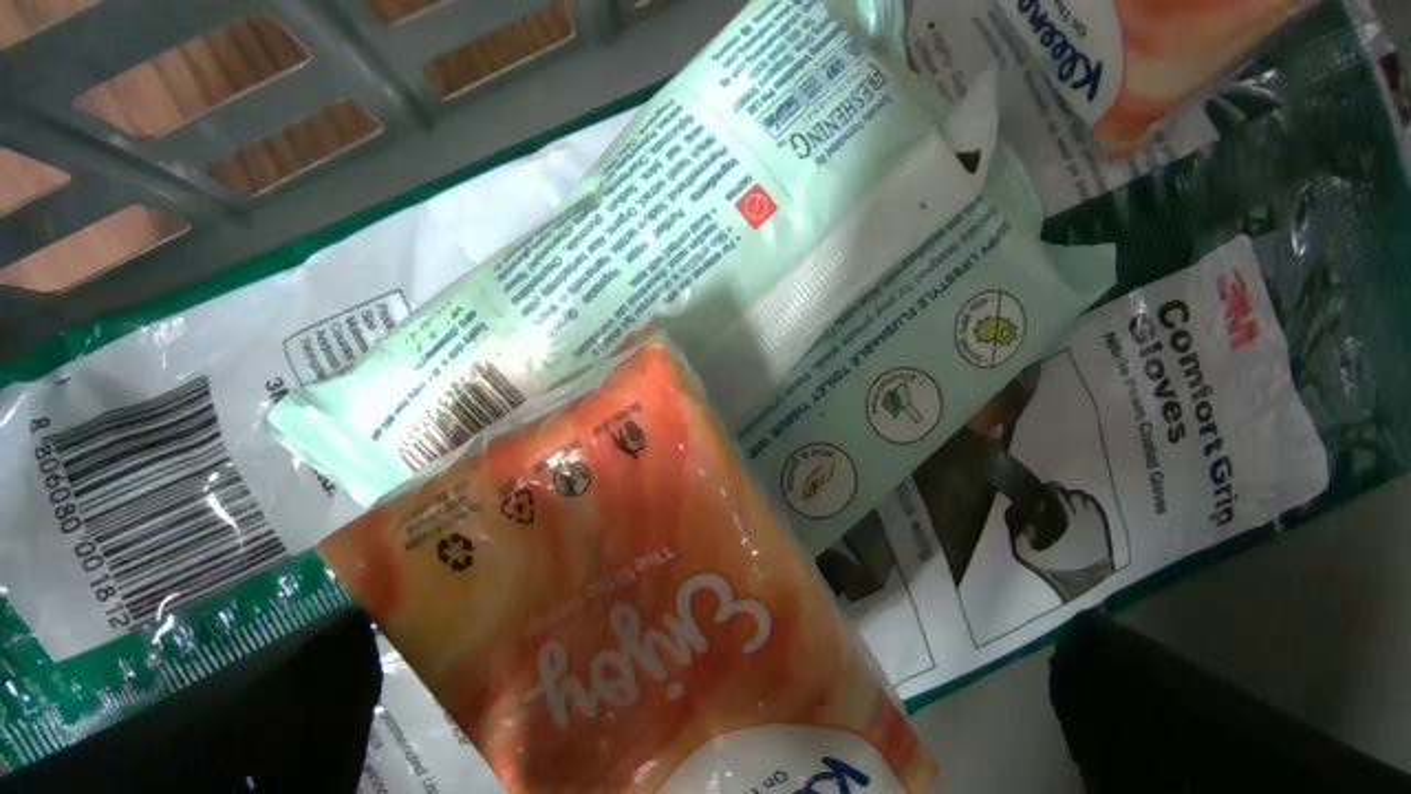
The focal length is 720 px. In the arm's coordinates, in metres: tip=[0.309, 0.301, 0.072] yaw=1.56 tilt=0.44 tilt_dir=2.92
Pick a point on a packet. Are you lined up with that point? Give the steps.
Packet: at (580, 576)
Spot straight below the gripper: (703, 650)
Error right in the image: about -0.015 m
Error up in the image: about 0.012 m
Image right, in the arm's axes = (cos(yaw), sin(yaw)) = (cos(1.56), sin(1.56)) = (0.011, 1.000)
Image up, in the arm's axes = (-sin(yaw), cos(yaw)) = (-1.000, 0.011)
Move = error right * image right + error up * image up = -0.015 * (0.011, 1.000) + 0.012 * (-1.000, 0.011) = (-0.012, -0.015) m
New position = tip + move = (0.309, 0.301) + (-0.012, -0.015) = (0.297, 0.286) m
Distance to move = sqrt((-0.012)^2 + (-0.015)^2) = 0.019 m
Lined up (within 0.02 m)? 0.019 < 0.02, so yes
